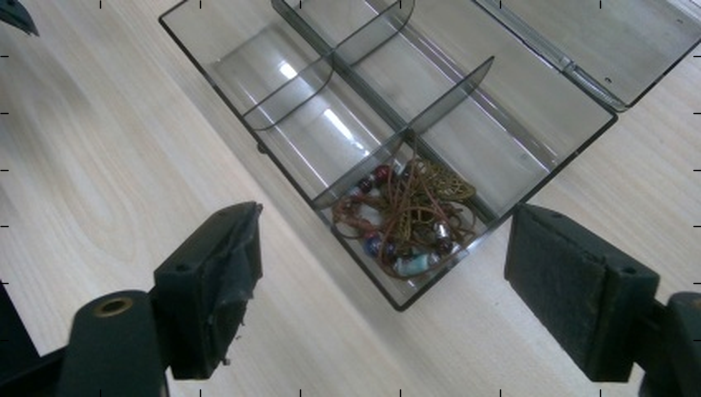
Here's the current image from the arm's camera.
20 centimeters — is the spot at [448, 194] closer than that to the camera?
Yes.
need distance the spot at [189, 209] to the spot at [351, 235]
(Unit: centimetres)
Approx. 9.1 centimeters.
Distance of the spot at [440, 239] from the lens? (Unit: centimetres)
Approx. 16.1 centimeters.
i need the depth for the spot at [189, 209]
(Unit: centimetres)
Approx. 19.7 centimeters.
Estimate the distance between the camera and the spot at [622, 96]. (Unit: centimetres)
Approx. 19.8 centimeters.
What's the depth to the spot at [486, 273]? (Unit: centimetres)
Approx. 17.8 centimeters.
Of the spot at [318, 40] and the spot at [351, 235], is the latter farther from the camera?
No.
